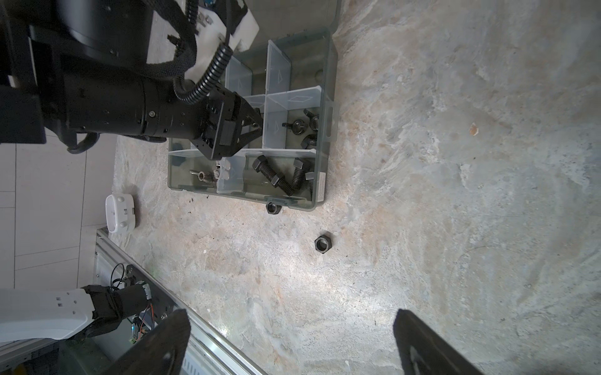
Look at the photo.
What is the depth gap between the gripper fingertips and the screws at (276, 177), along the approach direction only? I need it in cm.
22.7
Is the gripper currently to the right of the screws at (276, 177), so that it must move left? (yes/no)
Yes
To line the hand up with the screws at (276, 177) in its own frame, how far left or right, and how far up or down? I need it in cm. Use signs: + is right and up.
(-1.8, -2.1)
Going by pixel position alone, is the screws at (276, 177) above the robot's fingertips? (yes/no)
Yes
